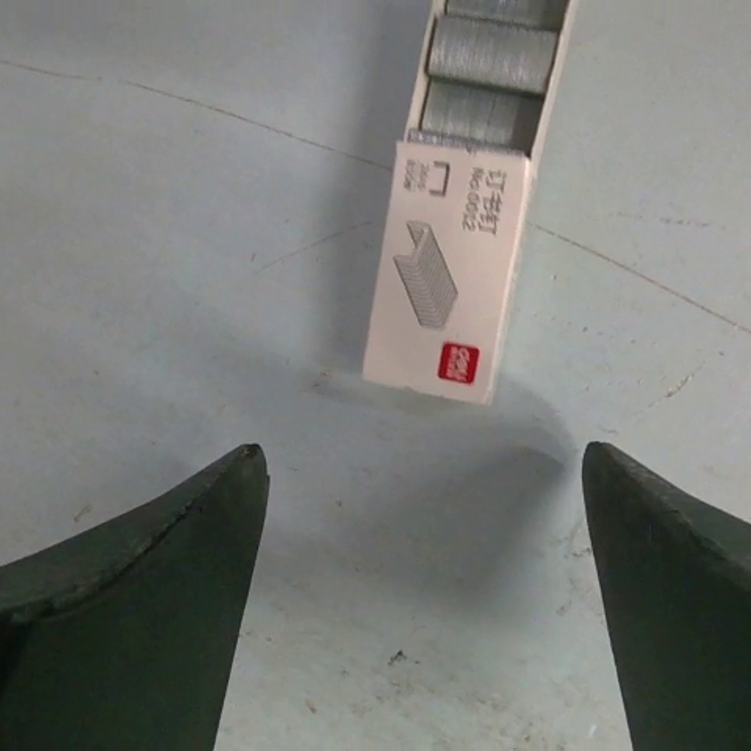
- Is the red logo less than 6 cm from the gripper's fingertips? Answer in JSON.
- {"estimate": true}
